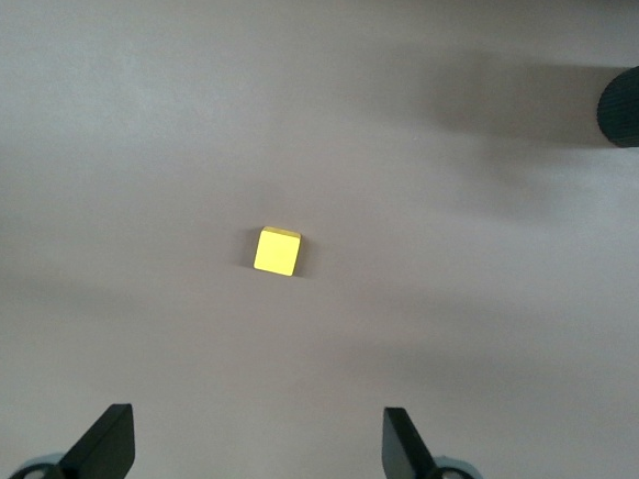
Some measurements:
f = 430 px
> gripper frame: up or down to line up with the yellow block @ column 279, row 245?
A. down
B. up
B
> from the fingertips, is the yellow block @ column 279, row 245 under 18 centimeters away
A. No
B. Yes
A
